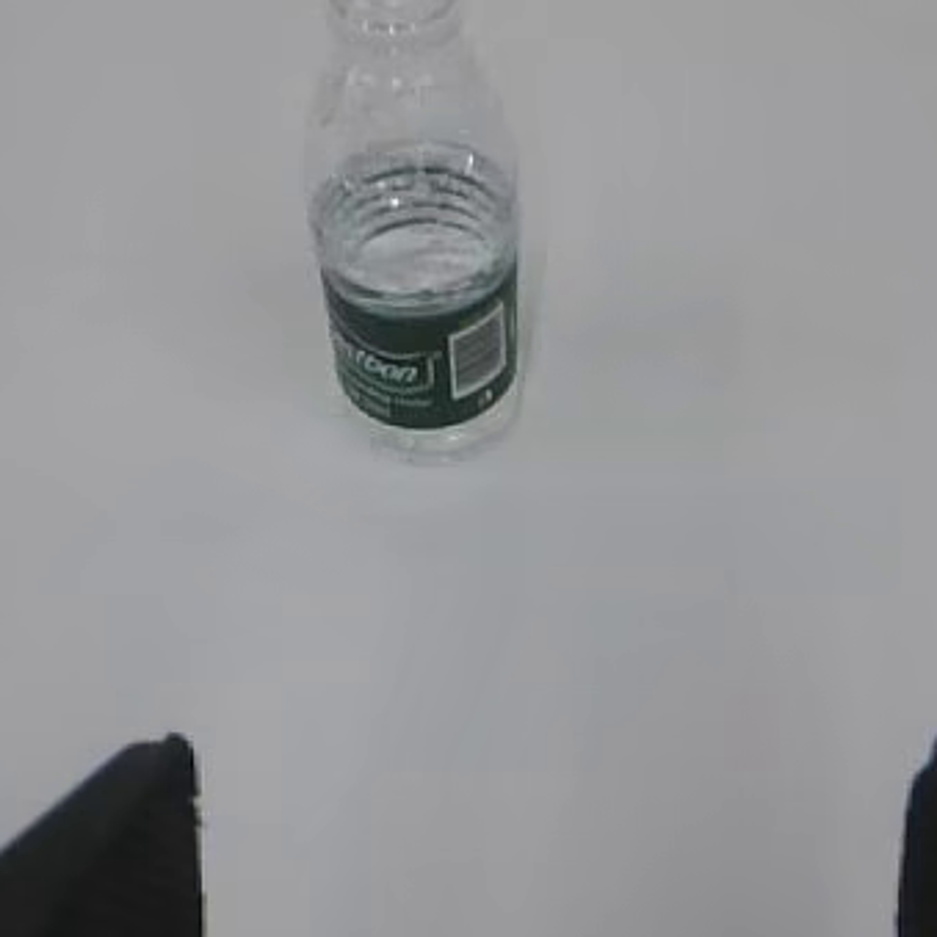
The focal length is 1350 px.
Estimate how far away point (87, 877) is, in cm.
9.1
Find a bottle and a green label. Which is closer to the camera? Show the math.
Bottle: at (410, 136), depth ~ 34.3 cm
Green label: at (421, 371), depth ~ 39.4 cm
Depths: 34.3 < 39.4
Closer to the camera: bottle
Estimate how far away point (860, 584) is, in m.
0.42
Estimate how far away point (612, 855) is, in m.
0.37
